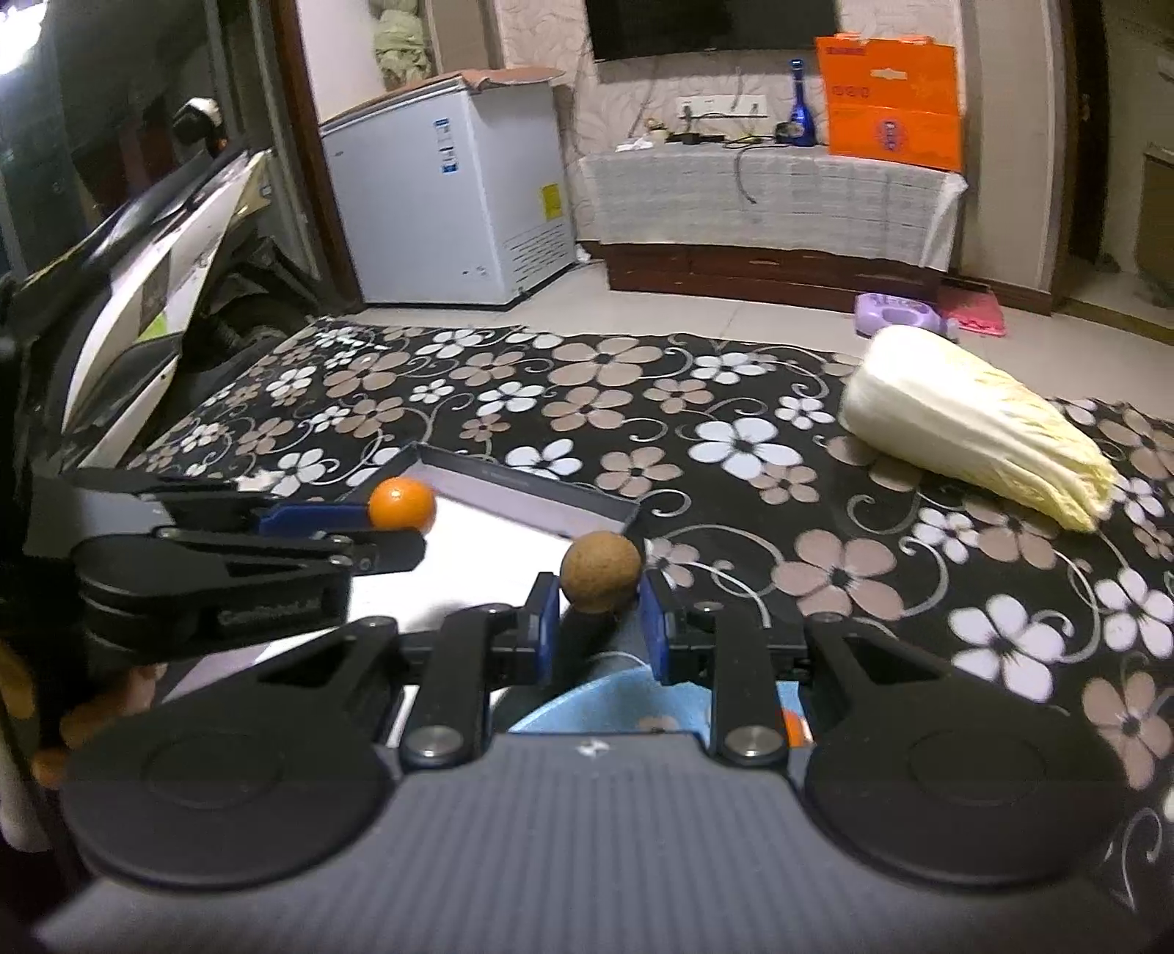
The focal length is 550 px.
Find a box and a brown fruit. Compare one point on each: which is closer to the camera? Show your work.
Box: at (890, 91), depth: about 109.3 cm
Brown fruit: at (601, 564), depth: about 13.8 cm
Depths: 13.8 < 109.3
Closer to the camera: brown fruit
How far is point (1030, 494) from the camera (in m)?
0.256
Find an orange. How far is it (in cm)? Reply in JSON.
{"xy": [401, 501], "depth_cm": 22.0}
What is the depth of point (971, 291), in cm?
154.0
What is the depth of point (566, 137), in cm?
201.1
